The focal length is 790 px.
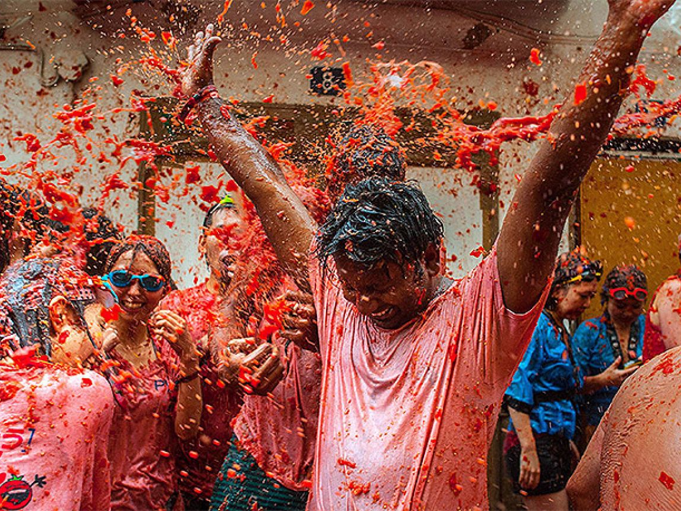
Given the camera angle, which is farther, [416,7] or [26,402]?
[416,7]

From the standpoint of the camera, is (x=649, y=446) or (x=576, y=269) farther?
(x=576, y=269)

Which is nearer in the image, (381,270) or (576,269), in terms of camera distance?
(381,270)

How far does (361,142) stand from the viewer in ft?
11.7

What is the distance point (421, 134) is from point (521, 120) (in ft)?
11.8

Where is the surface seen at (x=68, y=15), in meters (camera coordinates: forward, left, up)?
(6.65, 2.28, 2.01)

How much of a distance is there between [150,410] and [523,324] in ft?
7.25

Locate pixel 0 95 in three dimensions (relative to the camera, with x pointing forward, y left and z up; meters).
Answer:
(6.63, 2.84, 1.33)

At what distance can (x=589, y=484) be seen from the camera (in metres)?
2.67

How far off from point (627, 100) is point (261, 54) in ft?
9.61

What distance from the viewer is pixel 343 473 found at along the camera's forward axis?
2.35m

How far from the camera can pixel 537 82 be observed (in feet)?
22.5

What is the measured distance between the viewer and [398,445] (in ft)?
7.45

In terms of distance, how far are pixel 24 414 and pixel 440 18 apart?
494 cm

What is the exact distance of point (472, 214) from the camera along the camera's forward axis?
659 cm

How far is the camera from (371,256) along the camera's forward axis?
2.32m

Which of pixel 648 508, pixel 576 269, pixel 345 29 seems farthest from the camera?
pixel 345 29

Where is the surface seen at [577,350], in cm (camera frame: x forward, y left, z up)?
(576, -174, -69)

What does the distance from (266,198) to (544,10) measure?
430 centimetres

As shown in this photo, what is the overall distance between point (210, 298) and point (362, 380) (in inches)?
88.6

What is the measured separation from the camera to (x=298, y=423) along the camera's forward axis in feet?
11.5

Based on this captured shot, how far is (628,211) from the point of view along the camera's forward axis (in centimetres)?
684

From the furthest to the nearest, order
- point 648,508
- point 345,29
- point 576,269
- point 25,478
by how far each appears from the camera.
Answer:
point 345,29
point 576,269
point 25,478
point 648,508
